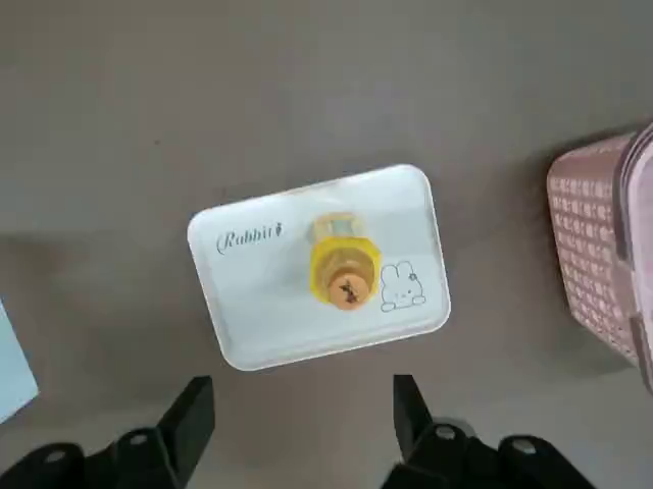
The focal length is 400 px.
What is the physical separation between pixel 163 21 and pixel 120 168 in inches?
7.02

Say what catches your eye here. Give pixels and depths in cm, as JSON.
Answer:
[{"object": "flat beige tray", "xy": [256, 306], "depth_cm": 51.5}]

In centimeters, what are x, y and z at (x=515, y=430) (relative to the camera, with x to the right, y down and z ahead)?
(26.8, 26.3, 55.8)

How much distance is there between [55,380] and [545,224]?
0.683 meters

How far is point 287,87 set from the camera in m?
0.466

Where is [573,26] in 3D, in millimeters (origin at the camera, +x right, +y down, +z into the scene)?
(286, -256, 456)

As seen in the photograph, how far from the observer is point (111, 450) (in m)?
0.101

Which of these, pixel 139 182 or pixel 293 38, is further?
pixel 139 182

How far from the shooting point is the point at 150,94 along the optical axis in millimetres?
466

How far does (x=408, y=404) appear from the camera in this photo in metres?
0.119

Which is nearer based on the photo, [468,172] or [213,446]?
[468,172]

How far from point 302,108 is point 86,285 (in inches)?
14.12

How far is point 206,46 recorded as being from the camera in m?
0.456

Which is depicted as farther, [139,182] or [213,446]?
[213,446]

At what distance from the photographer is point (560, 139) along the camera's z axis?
1.578 ft

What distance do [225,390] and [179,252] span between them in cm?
20.1

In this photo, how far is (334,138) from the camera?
0.478 meters

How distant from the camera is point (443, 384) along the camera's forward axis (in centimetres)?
54.3
